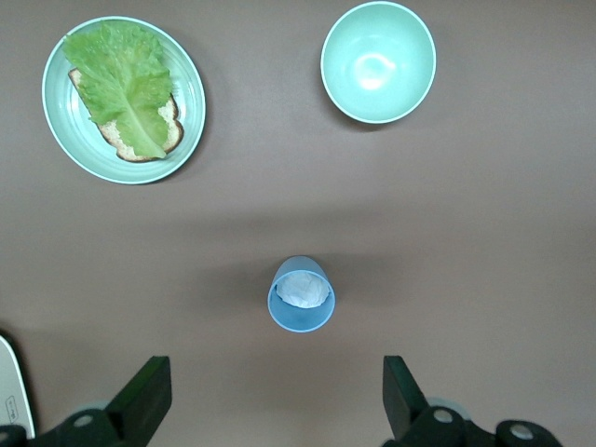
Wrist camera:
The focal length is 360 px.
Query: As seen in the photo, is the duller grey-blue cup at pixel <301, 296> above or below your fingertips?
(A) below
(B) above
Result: (B) above
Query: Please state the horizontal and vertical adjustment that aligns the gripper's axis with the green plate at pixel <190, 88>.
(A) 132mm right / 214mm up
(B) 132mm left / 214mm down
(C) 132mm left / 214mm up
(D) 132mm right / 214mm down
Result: (C) 132mm left / 214mm up
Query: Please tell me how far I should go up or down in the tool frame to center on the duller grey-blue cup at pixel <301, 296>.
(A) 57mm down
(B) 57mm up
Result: (A) 57mm down
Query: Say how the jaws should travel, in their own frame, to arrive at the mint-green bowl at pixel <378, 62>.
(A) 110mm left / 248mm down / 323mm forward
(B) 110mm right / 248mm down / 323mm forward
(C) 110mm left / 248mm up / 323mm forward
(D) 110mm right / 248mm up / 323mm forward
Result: (D) 110mm right / 248mm up / 323mm forward
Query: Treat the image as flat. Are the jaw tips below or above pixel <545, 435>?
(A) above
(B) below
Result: (A) above
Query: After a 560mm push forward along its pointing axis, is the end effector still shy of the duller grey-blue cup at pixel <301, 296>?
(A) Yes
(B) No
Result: (B) No
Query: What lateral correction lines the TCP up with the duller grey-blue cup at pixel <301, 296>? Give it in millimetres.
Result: 10mm right
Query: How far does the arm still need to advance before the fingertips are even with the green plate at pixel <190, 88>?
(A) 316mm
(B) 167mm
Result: (A) 316mm
